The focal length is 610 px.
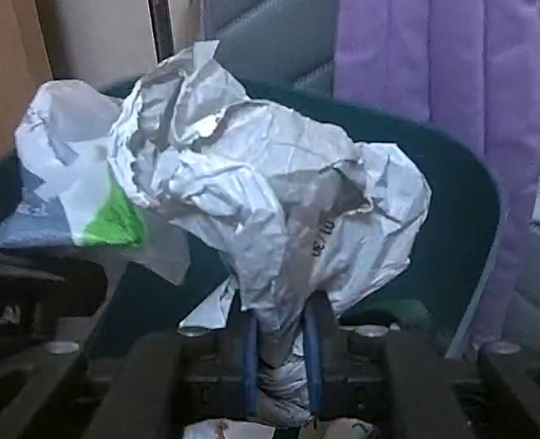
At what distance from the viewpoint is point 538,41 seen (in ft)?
0.878

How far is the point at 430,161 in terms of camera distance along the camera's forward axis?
283 mm

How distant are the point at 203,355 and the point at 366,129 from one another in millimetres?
218

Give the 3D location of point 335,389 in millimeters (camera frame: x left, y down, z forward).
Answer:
(-10, 27, 95)

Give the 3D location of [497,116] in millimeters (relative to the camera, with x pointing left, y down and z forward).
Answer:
(-120, -53, 301)

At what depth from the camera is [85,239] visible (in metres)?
0.164

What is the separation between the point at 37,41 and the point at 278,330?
62.5cm

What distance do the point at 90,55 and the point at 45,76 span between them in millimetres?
76

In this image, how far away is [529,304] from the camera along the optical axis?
0.417 metres

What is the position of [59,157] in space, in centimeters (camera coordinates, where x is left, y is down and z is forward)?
(6.3, -1.8, 17.4)

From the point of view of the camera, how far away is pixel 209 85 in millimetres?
133

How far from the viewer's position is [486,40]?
0.927 ft

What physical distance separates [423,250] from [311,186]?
0.669 ft

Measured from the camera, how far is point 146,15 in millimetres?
646

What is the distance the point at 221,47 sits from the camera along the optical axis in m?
0.389

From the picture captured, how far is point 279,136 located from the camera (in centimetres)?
12.5
